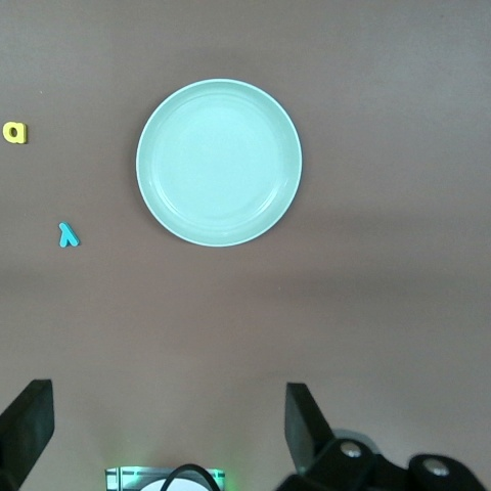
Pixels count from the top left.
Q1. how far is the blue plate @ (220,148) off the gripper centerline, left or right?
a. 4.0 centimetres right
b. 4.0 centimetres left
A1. a.

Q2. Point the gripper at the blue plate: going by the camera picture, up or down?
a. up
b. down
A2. a.

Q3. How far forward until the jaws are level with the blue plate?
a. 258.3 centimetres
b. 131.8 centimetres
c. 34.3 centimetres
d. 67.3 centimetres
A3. c.

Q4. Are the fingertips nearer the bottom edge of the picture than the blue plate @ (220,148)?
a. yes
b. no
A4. a.

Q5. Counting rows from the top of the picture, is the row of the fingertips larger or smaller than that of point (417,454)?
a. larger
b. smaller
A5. b.

